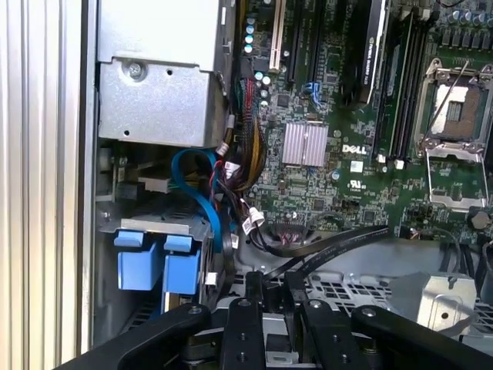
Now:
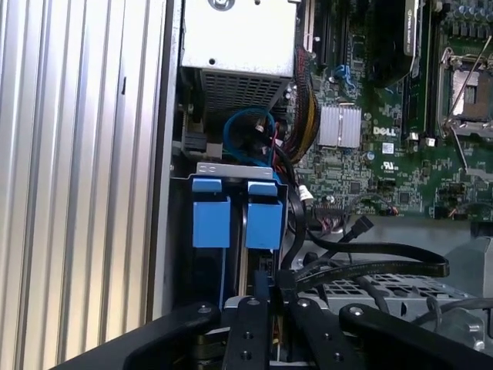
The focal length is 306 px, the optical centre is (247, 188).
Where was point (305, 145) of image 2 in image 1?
[253, 177]
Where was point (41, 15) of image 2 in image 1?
[19, 26]
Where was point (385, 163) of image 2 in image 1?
[352, 182]
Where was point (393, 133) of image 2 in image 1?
[363, 151]
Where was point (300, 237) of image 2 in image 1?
[230, 273]
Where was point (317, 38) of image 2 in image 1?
[286, 53]
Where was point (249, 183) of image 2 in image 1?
[168, 238]
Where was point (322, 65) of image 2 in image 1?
[290, 81]
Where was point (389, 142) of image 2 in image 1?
[358, 161]
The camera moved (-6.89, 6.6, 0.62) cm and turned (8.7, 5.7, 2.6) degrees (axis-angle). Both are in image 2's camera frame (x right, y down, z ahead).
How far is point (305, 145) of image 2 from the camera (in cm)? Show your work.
Same point in image 1: (253, 177)
Lens distortion: small
Corrected for the turn = (253, 177) rotated by (-8.7, -5.7, -2.6) degrees = (223, 224)
Disparity in x = 223 − 305 = -82 px
Pixels from centre = 223 − 247 = -24 px
Depth = (focal length × move right − pixels from centre × move ahead) / disparity = (306 × (-6.89) − (-24) × 0.62) / (-82) = (-2108.34 − (-14.88)) / (-82) = -2093.46 / (-82) = 25.5 cm
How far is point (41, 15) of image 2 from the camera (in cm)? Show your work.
Same point in image 1: (19, 26)
Lens distortion: small
Corrected for the turn = (19, 26) rotated by (-8.7, -5.7, -2.6) degrees = (-21, 82)
Disparity in y = 82 − 15 = 67 px
Pixels from centre = 82 − 188 = -106 px
Depth = (focal length × move down − pixels from centre × move ahead) / disparity = (306 × 6.6 − (-106) × 0.62) / 67 = (2019.6 − (-65.72)) / 67 = 2085.32 / 67 = 31.1 cm
